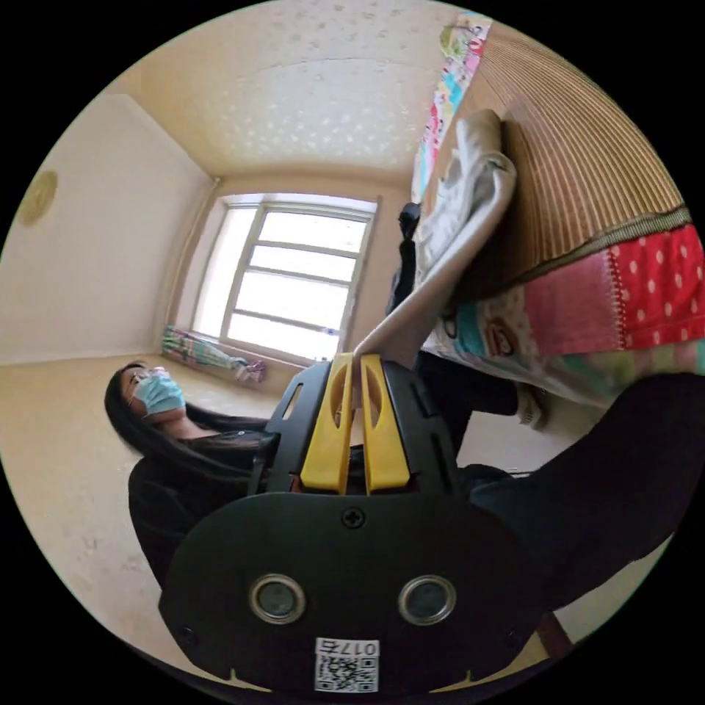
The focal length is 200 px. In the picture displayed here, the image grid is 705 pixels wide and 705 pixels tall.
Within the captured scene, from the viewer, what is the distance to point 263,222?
1.959m

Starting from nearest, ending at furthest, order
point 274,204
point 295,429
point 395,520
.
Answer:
point 395,520
point 295,429
point 274,204

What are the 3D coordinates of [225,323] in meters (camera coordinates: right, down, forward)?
(-1.402, -0.399, 2.010)

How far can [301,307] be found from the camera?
1.951 m

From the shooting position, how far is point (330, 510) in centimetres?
4.5

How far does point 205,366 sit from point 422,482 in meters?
2.335

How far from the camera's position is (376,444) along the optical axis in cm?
6.9

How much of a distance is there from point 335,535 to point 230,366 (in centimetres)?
208.0

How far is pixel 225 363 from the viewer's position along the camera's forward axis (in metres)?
1.773

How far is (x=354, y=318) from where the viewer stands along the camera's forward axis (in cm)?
181.6

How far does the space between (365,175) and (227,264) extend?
1.831m

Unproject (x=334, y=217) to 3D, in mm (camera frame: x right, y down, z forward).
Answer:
(-191, -1517, 1897)

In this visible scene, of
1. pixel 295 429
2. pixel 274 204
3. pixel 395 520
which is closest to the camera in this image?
pixel 395 520

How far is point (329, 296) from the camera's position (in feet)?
6.315

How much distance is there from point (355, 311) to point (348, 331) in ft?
0.646

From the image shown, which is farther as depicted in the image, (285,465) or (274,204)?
(274,204)

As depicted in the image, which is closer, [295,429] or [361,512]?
[361,512]

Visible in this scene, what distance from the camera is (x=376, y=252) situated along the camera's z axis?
174.0cm

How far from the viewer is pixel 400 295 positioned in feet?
2.884

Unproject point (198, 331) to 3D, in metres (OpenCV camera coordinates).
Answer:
(-1.890, -0.343, 2.104)

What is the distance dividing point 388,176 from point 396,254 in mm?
853

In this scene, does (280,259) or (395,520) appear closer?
(395,520)

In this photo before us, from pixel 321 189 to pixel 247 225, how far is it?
39.89 inches
